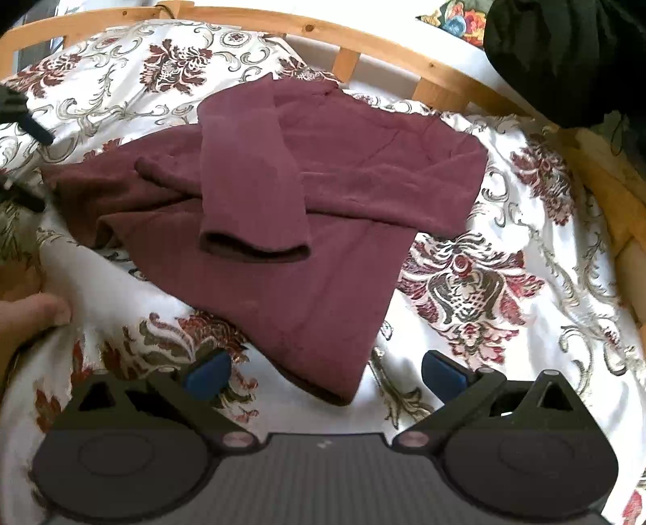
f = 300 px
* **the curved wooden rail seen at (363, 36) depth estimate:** 491 millimeters
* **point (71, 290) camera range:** 131 millimeters
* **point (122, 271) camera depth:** 156 millimeters
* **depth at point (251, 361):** 149 millimeters
